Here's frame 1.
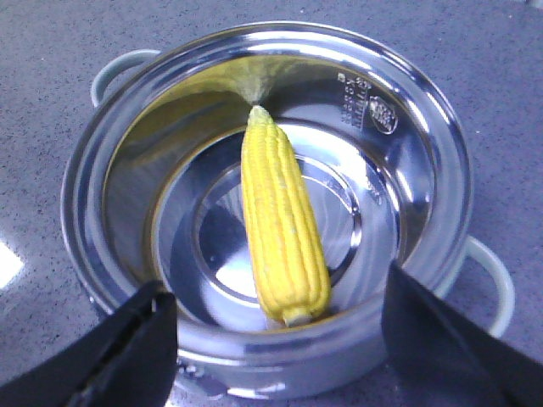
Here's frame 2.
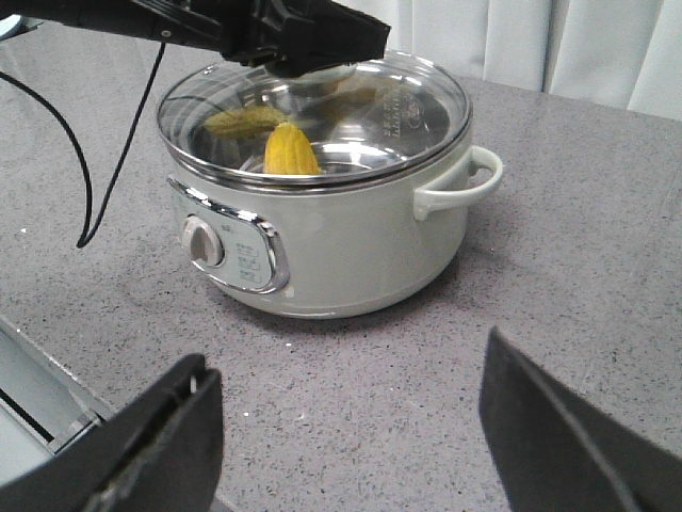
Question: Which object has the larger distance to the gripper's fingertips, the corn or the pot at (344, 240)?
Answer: The corn.

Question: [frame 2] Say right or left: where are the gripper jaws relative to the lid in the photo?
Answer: Left.

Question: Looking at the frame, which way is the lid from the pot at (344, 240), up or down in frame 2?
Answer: Up.

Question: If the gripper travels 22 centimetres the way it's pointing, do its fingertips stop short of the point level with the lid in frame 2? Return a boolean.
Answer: True

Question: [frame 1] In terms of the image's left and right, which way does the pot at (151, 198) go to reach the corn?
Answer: Right.

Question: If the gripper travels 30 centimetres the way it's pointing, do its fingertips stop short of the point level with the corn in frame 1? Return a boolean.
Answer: False

